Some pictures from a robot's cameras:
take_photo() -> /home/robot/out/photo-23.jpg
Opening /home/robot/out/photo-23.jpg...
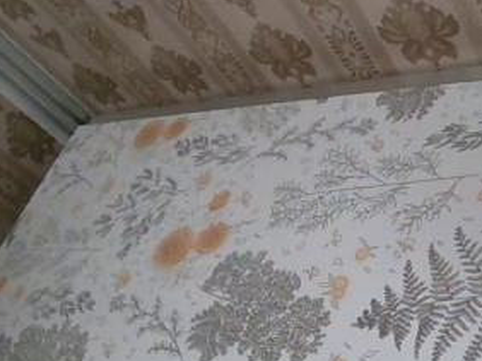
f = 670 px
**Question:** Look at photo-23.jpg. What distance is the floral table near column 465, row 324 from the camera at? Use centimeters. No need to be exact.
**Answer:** 36 cm.

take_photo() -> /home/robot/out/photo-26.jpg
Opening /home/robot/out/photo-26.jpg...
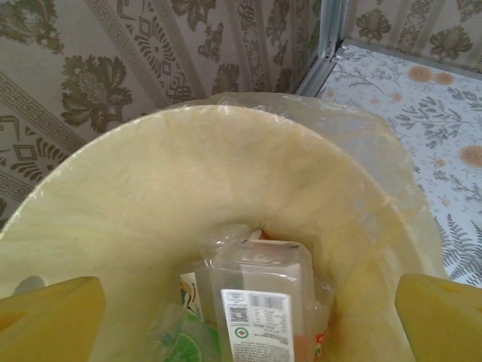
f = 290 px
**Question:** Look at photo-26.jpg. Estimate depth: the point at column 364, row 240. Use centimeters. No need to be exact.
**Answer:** 19 cm.

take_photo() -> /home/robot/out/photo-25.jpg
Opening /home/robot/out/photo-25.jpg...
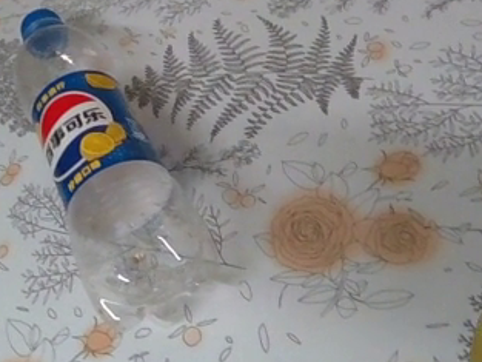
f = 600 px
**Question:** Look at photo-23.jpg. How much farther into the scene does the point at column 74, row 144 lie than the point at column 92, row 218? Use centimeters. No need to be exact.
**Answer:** 13 cm.

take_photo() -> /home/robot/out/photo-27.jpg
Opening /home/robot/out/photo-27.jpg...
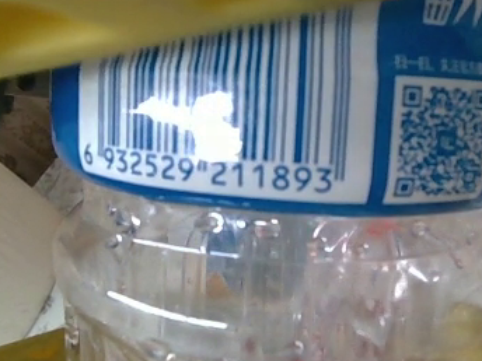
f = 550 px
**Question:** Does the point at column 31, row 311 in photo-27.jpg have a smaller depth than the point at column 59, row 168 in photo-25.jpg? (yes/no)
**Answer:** No.

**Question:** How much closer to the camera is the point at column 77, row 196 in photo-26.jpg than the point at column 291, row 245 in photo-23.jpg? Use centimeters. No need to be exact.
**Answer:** 26 cm.

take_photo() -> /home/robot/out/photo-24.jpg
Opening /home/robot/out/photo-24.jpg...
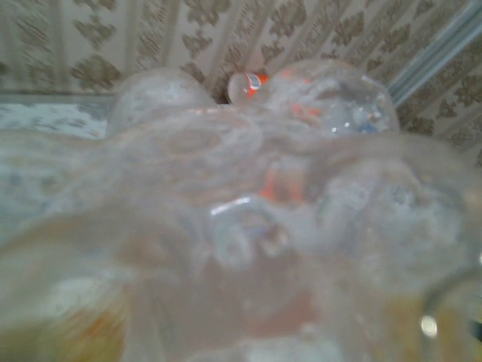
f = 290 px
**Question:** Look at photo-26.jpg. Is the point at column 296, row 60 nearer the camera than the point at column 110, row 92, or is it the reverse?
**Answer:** The point at column 110, row 92.

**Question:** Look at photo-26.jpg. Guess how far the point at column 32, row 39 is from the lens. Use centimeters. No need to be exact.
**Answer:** 19 cm.

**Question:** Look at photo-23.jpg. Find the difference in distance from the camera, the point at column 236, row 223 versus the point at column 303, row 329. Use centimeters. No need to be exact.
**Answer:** 11 cm.

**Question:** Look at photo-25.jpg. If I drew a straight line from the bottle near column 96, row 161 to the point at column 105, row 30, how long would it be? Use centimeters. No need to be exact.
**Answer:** 18 cm.

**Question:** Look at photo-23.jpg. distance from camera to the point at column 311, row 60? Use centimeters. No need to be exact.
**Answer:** 60 cm.

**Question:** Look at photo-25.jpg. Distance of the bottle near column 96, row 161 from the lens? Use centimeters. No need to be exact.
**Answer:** 29 cm.

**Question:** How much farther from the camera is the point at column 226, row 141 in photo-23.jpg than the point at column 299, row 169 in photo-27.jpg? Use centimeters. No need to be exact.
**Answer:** 55 cm.

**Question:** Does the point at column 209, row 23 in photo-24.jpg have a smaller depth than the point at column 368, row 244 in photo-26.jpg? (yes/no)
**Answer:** No.

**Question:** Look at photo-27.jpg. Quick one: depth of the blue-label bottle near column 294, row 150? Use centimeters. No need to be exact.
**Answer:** 6 cm.

